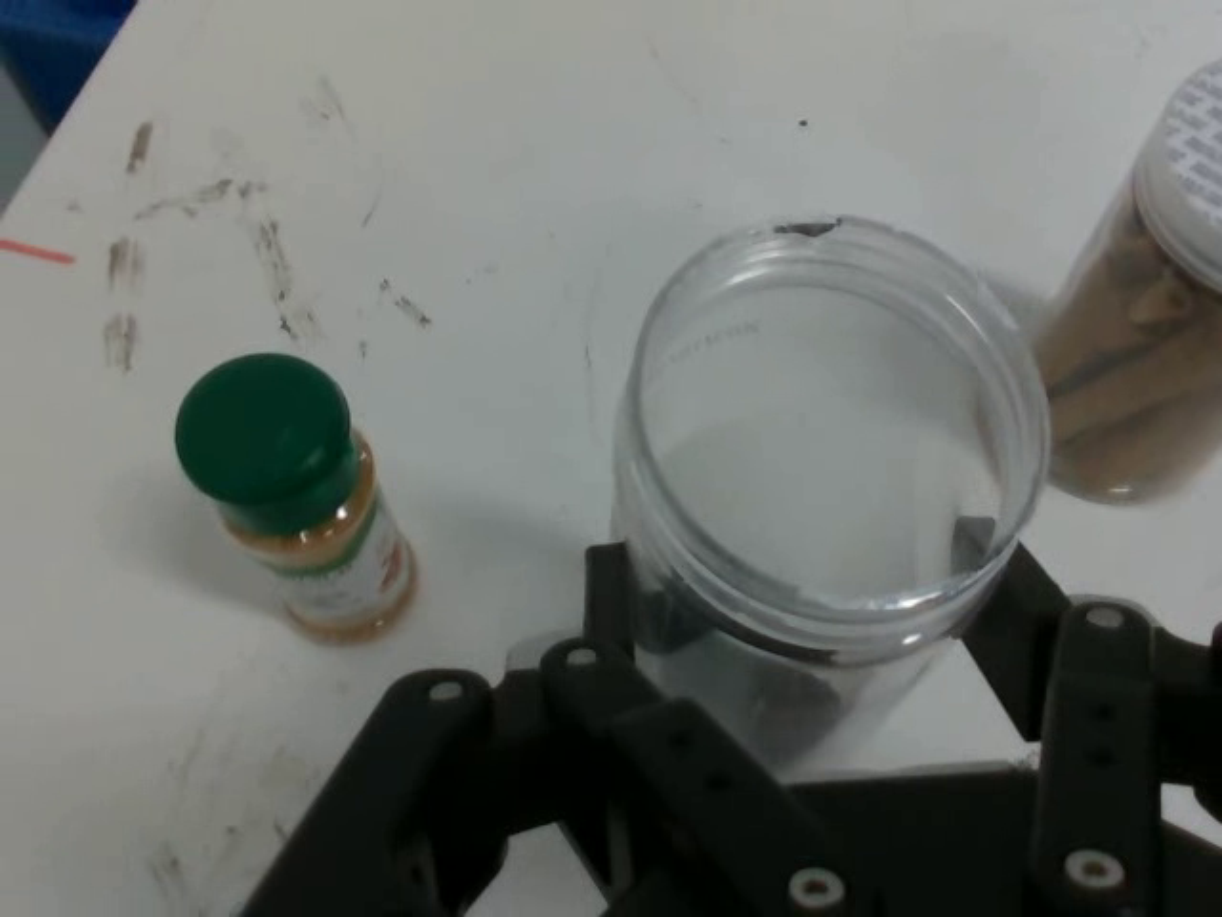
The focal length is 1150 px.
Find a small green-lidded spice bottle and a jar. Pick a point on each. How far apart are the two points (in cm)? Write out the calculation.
Small green-lidded spice bottle: at (270, 444), depth ≈ 24.7 cm
Jar: at (1131, 352), depth ≈ 29.8 cm
Offset in the image plane ≈ 20.7 cm
Depth offset = 29.8 - 24.7 = 5.1 cm
Distance = sqrt(offset in the image plane^2 + depth offset^2) = sqrt(20.7^2 + 5.1^2) = 21.3 cm
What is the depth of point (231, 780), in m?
0.314
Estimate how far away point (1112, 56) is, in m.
0.433
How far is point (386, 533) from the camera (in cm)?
30.0
